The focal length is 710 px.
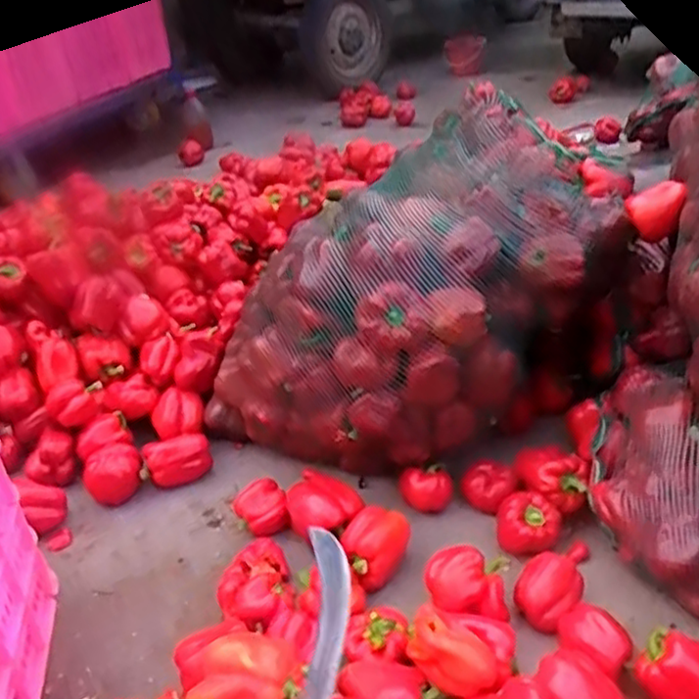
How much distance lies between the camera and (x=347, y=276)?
0.949m

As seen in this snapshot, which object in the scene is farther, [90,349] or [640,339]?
[90,349]

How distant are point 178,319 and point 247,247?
11.09 inches

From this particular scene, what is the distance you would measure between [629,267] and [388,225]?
379mm

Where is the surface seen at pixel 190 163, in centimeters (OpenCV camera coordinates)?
(-59.3, -69.6, 263.6)

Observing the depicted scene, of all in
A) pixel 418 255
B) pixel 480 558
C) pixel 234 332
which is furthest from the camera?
pixel 234 332

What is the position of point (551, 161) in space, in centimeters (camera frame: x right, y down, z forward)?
(28.8, -26.9, 100.7)

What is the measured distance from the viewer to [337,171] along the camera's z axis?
1882 mm

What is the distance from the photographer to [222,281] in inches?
53.94

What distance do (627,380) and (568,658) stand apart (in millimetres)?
429

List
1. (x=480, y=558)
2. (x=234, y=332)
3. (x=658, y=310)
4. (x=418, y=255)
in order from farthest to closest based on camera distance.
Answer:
1. (x=234, y=332)
2. (x=658, y=310)
3. (x=418, y=255)
4. (x=480, y=558)

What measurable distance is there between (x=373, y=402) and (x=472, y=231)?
26.3 cm

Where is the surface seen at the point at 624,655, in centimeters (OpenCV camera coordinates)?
(29.7, 33.1, 76.4)

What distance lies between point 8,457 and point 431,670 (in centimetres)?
78.6

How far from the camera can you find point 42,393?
112.4 centimetres

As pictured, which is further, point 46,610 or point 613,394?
point 613,394

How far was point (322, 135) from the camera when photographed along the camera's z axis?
273.4 centimetres

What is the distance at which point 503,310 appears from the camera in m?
1.022

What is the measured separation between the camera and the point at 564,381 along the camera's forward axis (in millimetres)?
1179

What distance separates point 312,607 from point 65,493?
0.472 m

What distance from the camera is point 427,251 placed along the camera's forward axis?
3.054 ft

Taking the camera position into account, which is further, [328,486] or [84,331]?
[84,331]

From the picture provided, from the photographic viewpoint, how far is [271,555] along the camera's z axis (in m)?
0.918
